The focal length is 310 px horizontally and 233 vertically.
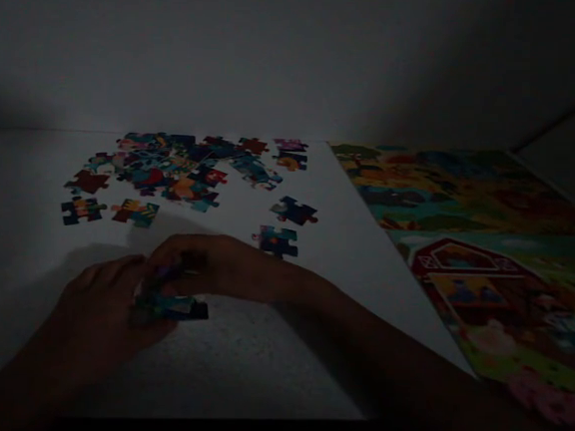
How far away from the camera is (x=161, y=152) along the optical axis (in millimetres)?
440

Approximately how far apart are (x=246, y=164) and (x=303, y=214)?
133 millimetres

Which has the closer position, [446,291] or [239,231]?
[239,231]

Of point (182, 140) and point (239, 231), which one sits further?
point (182, 140)

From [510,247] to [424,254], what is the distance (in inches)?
4.81

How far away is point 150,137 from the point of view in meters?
0.455

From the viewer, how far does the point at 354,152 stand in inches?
22.78

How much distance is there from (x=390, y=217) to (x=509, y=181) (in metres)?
0.267

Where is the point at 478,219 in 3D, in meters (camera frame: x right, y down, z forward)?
(0.240, 0.000, 0.533)

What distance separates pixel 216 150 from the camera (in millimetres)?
480

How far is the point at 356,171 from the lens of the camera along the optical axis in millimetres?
540

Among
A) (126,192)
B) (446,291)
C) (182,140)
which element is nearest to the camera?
(126,192)

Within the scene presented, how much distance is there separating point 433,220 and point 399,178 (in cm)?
10.0

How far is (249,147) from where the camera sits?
20.21 inches

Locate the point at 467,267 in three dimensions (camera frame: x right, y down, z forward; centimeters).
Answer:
(19.1, 7.3, 46.2)

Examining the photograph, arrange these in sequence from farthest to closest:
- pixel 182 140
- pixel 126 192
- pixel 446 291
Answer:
pixel 182 140 → pixel 446 291 → pixel 126 192

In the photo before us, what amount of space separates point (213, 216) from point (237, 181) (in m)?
0.089

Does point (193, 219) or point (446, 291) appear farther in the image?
point (446, 291)

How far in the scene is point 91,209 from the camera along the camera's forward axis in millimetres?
337

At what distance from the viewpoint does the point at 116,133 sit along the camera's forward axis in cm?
44.8

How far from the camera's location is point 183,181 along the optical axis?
16.23 inches

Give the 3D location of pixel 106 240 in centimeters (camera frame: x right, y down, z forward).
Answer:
(-20.1, 4.2, 32.0)

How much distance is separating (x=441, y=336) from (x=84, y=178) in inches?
17.92
